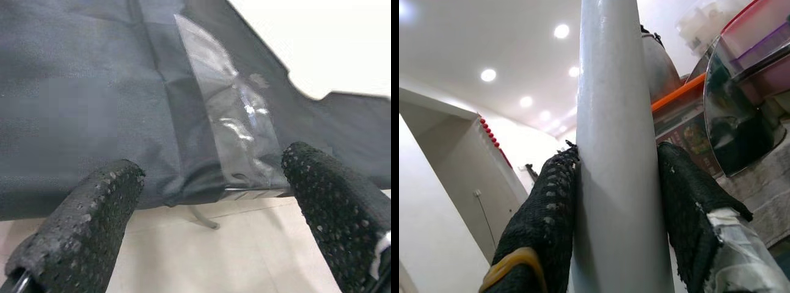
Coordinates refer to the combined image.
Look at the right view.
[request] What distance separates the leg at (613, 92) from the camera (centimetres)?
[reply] 9.4 cm
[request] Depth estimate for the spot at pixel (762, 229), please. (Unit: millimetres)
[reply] 606 mm
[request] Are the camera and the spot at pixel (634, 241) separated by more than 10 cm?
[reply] no
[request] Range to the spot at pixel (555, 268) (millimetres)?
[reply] 60 mm
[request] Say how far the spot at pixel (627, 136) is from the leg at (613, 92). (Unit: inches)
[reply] 0.7 in
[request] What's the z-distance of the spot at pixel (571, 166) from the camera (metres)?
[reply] 0.086 m
